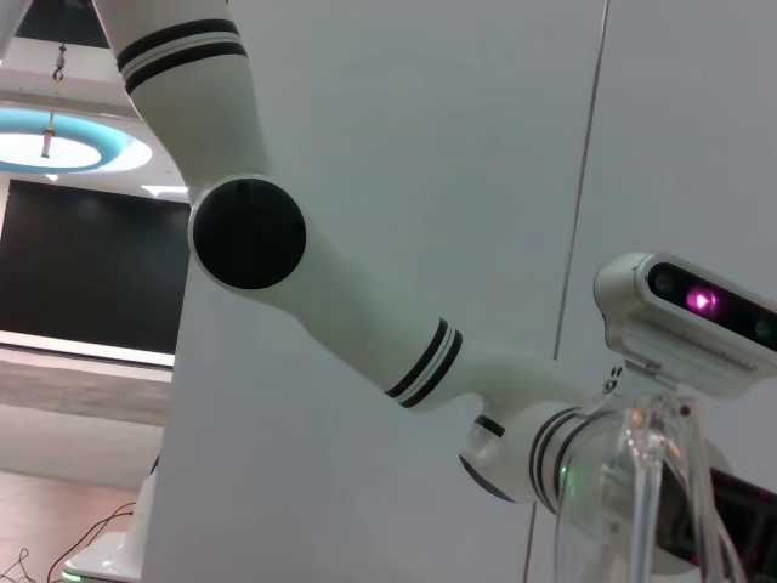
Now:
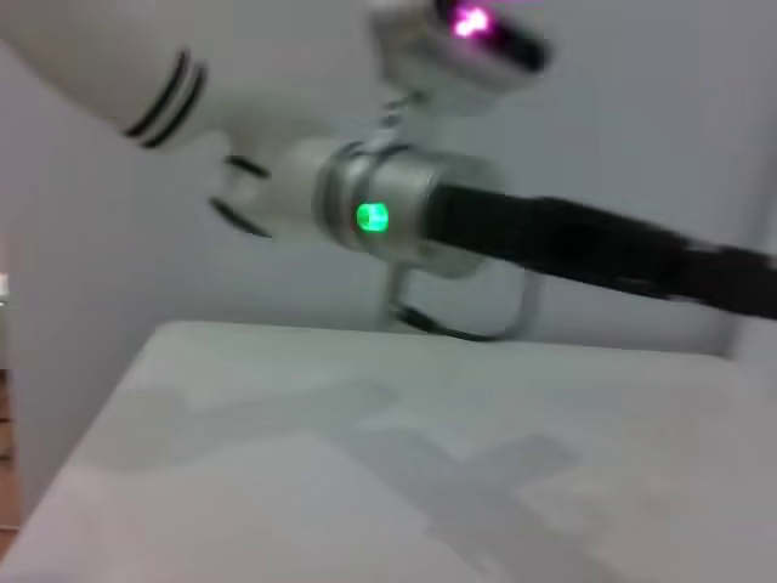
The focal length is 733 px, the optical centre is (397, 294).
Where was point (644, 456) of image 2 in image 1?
out of view
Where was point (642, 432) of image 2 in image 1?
out of view
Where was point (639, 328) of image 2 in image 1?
out of view
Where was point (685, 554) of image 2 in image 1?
out of view
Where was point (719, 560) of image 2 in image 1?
out of view
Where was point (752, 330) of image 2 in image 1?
out of view
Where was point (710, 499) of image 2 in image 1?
out of view
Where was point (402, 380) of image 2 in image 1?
out of view
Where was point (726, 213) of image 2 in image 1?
out of view
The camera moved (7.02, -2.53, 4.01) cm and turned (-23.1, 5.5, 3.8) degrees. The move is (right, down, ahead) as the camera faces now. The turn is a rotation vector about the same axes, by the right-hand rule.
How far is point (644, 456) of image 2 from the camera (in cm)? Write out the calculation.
In image 1: out of view, so can't triangulate
Estimated depth ≈ 58.5 cm
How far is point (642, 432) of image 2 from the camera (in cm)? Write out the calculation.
In image 1: out of view, so can't triangulate
Estimated depth ≈ 61.9 cm
